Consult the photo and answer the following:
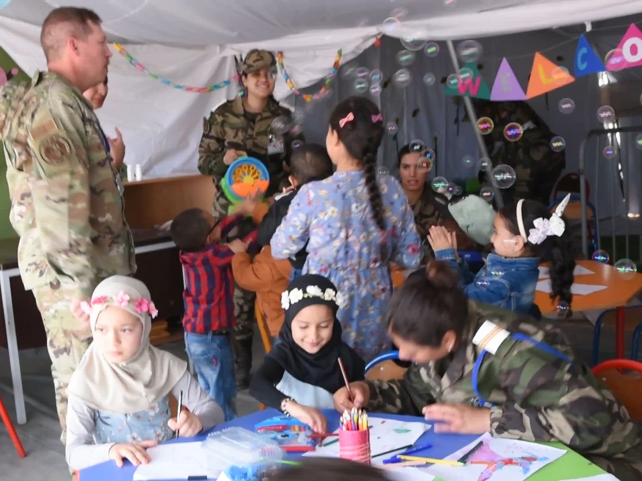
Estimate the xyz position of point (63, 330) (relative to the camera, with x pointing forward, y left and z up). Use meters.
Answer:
(3.00, 0.98, -0.34)

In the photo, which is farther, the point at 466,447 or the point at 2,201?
the point at 2,201

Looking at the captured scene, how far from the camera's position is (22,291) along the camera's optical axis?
459cm

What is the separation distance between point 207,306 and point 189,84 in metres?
2.95

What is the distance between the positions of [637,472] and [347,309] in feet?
4.50

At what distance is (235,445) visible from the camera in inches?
78.6

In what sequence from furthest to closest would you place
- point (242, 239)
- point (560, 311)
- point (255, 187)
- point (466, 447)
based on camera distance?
point (255, 187), point (242, 239), point (560, 311), point (466, 447)

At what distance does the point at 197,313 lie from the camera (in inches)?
155

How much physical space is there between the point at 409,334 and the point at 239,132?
3.39 m

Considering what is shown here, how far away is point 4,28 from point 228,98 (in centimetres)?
185

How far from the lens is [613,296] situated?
3748mm

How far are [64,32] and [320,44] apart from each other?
3088 mm

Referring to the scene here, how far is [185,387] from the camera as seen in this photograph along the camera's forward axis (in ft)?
8.21

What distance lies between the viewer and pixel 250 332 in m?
5.05

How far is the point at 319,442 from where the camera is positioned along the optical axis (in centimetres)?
204

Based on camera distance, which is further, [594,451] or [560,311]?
[560,311]

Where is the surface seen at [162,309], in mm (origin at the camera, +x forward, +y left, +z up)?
(5300, 1062, -462)

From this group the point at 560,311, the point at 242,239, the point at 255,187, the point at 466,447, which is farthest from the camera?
the point at 255,187

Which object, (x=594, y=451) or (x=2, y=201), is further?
(x=2, y=201)

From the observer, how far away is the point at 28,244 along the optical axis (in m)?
3.06

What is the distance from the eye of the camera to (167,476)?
187 cm

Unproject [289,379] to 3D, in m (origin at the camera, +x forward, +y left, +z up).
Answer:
(2.74, 0.11, -0.48)

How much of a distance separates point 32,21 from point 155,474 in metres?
4.33
